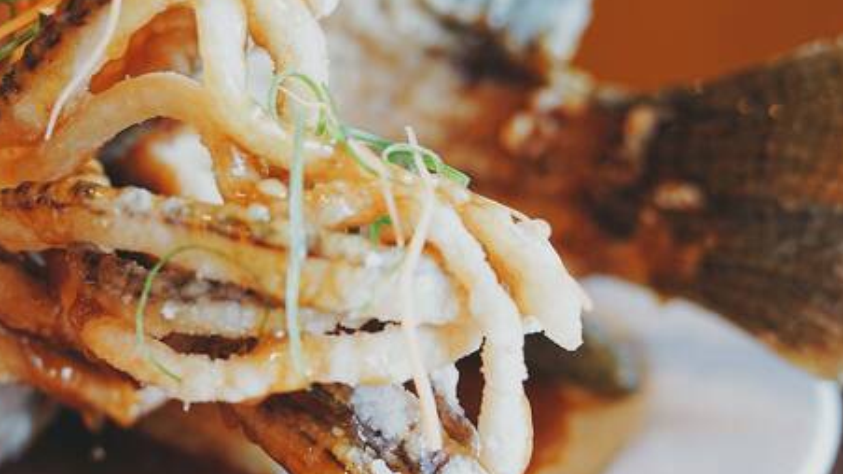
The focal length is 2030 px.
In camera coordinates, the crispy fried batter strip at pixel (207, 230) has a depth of 12.5 inches.
